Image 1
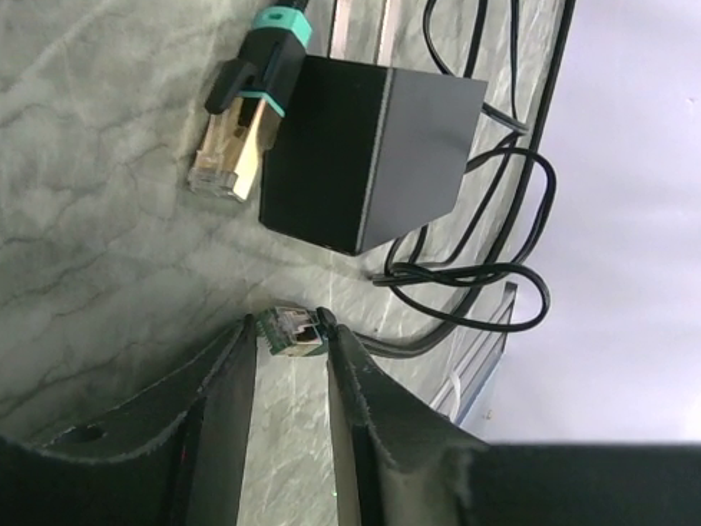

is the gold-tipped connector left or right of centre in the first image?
Left
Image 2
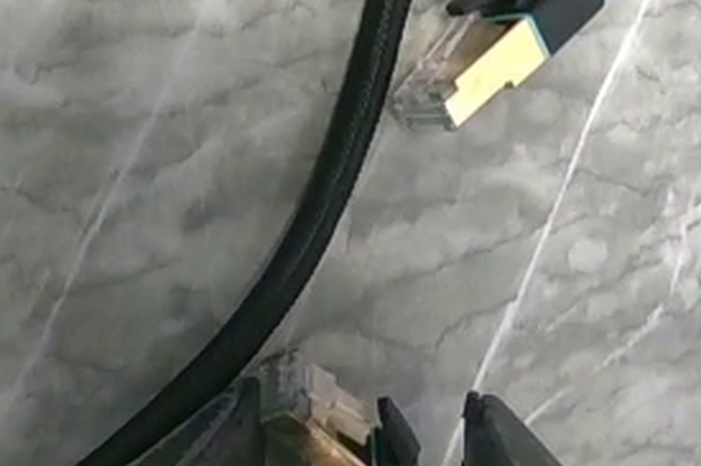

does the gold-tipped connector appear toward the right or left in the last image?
Right
